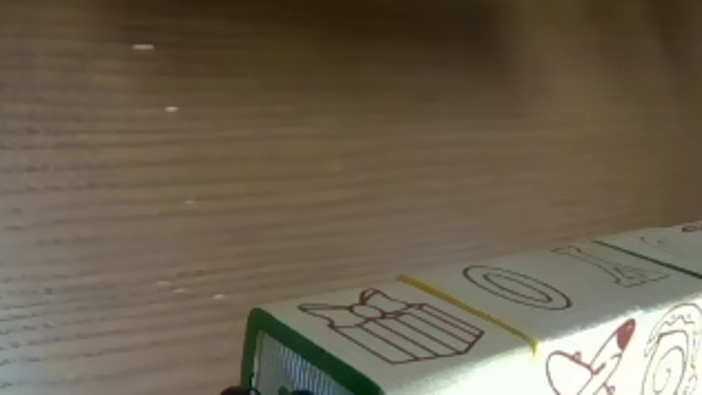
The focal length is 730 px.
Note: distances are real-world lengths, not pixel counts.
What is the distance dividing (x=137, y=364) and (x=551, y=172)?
0.181m

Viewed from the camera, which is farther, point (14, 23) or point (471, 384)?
point (14, 23)

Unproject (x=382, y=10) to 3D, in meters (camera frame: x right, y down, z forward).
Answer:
(0.009, -0.058, 0.223)

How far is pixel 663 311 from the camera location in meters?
0.140

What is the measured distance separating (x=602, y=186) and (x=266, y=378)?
0.250 m

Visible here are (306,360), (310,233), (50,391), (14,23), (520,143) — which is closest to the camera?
(306,360)

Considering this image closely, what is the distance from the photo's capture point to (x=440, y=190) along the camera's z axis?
0.854ft

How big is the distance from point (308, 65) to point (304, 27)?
0.036 feet

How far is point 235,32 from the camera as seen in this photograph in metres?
0.192

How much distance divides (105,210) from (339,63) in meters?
0.082

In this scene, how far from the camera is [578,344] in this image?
0.123m

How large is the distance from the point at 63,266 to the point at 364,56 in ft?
0.354

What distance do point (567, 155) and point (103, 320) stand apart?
0.197 metres

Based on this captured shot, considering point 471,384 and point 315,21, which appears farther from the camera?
point 315,21

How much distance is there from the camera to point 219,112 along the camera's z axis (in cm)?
19.5

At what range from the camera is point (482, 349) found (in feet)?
0.363

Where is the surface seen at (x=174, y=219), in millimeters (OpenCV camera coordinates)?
(-48, 6, 195)

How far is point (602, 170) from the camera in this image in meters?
0.323

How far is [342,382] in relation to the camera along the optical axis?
99mm

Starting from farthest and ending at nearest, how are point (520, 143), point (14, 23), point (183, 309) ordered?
point (520, 143)
point (183, 309)
point (14, 23)

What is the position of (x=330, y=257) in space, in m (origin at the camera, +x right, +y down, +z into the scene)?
(-0.007, 0.019, 0.235)

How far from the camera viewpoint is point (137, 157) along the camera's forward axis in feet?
0.599

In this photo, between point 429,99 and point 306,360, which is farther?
point 429,99
